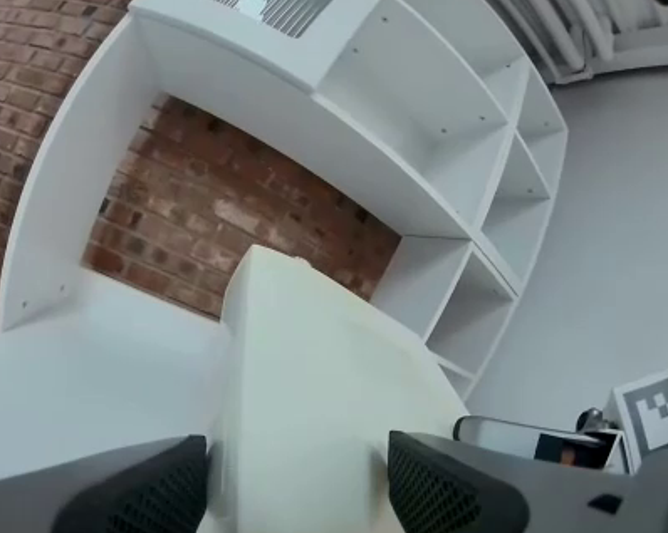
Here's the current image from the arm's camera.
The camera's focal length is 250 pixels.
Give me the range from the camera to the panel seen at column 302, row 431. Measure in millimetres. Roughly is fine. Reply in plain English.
Approximately 82 mm.

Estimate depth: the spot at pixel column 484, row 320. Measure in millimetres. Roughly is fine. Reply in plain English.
About 669 mm.

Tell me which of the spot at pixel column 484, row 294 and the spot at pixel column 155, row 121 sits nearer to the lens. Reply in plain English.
The spot at pixel column 155, row 121 is closest.

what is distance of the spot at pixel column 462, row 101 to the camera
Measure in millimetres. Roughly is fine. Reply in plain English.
I'd estimate 553 mm.

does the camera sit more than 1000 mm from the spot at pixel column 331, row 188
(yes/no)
No

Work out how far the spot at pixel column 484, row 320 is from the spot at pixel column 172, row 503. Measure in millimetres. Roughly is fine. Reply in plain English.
Approximately 787 mm.

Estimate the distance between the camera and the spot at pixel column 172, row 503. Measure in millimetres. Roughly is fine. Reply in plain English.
Estimated at 44 mm.

